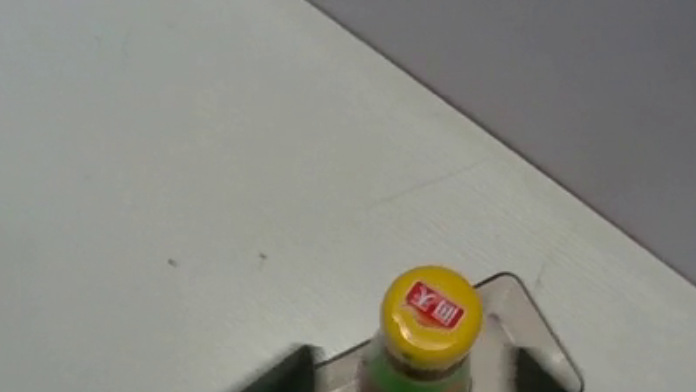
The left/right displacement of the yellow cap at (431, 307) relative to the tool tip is 0.003 meters right.
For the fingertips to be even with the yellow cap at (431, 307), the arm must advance 0.054 meters.
